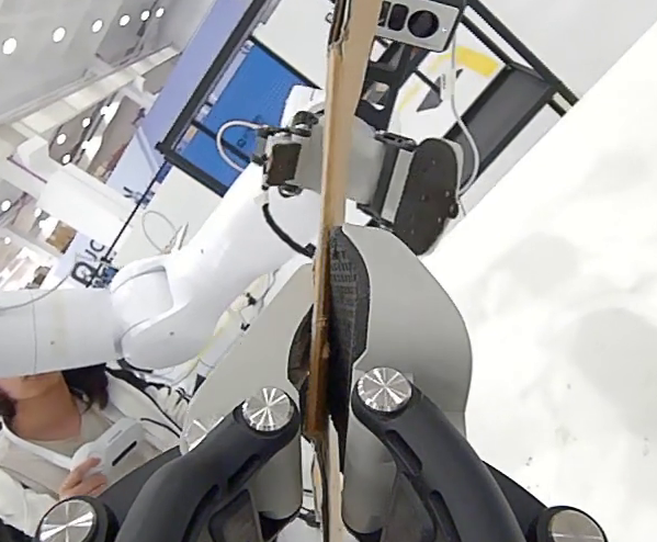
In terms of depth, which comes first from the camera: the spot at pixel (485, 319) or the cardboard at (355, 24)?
the cardboard at (355, 24)
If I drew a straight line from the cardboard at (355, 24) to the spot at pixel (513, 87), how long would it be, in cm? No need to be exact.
152 cm
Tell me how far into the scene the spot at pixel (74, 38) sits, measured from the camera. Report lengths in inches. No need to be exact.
204 in
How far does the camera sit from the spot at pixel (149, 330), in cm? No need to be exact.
54 cm
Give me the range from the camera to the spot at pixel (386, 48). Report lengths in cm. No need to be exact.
32 cm
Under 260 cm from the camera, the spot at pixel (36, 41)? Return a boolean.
false
